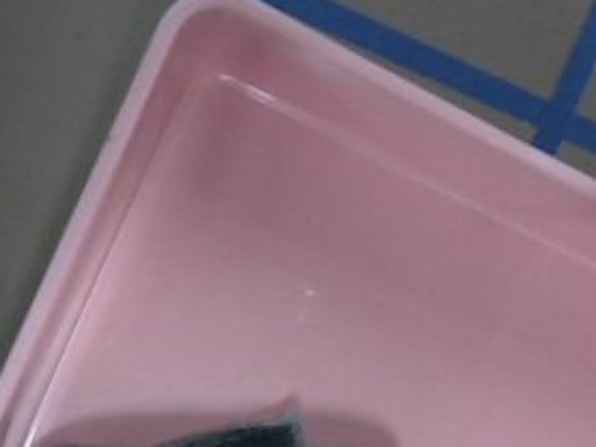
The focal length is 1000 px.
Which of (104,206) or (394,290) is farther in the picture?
(394,290)

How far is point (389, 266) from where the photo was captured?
34.9 centimetres

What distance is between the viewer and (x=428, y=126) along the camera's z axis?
0.875ft

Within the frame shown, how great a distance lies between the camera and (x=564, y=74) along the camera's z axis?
354 millimetres

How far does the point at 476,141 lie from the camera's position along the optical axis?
254 millimetres

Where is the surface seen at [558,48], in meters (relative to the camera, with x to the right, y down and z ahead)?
(0.091, -0.061, 0.353)

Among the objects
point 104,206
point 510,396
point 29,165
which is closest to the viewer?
point 104,206

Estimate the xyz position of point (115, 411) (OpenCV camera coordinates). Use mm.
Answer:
(-63, 65, 342)

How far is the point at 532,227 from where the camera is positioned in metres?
0.351

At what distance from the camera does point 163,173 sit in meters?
0.335

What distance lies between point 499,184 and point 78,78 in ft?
0.457

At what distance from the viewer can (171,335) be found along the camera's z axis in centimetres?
34.1

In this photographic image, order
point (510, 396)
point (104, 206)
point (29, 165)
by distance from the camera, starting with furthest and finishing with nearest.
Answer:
1. point (510, 396)
2. point (29, 165)
3. point (104, 206)

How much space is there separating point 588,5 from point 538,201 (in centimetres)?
9.4

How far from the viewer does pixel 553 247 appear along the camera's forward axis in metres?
0.356

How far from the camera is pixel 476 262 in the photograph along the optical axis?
0.353 m

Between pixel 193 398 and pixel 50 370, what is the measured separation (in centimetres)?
4.9

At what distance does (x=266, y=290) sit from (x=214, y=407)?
0.045 metres

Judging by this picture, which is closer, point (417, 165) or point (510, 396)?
point (417, 165)

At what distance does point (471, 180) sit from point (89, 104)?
126 mm

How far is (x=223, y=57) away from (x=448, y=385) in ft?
0.467

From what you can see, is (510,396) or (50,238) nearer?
(50,238)

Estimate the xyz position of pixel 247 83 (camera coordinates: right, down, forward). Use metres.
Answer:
(-0.016, -0.045, 0.331)
